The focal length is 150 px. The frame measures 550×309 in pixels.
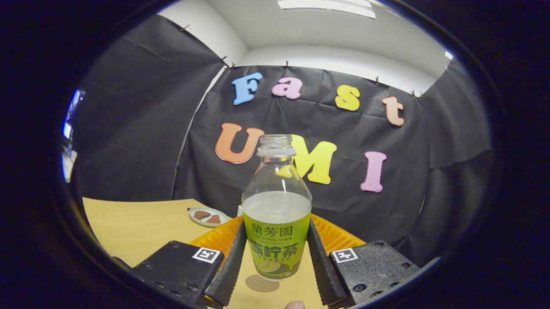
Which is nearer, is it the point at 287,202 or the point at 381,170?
the point at 287,202

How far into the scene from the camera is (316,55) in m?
1.022

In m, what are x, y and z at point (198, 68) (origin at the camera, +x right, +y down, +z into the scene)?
(-0.682, -0.878, 0.918)

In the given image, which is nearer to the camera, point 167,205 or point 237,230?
point 237,230

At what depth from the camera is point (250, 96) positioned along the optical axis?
97.2cm

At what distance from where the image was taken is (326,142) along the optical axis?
2.565 ft

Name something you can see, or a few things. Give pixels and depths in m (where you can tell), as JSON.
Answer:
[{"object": "small dish", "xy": [207, 216], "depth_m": 0.564}, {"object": "orange ribbed coaster", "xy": [335, 236], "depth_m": 0.087}, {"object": "uncapped plastic juice bottle", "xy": [277, 216], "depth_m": 0.097}, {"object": "yellow table", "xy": [135, 226]}]

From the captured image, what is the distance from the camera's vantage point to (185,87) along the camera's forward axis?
88.2 cm

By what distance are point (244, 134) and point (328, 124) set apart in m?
0.521

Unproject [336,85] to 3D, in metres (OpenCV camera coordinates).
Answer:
(0.436, -0.576, 0.858)

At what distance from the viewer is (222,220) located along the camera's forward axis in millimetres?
569

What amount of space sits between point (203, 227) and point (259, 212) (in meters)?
0.541

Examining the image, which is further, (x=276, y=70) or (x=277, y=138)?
(x=276, y=70)

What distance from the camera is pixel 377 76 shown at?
2.476 ft

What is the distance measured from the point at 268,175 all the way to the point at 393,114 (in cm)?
101.7

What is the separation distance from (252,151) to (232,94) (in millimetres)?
607

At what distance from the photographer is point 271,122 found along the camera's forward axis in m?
0.890

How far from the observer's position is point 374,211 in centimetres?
59.2
